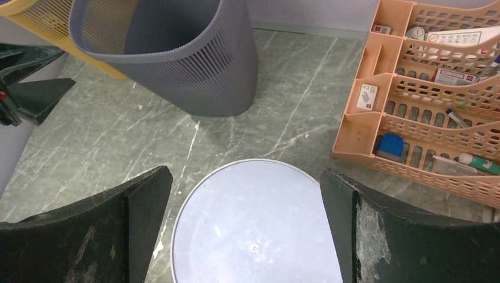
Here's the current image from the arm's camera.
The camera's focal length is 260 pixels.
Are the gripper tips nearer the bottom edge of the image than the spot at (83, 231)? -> no
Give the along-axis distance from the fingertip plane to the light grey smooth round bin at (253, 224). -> 2.7 cm
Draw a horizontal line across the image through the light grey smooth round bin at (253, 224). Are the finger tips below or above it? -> above
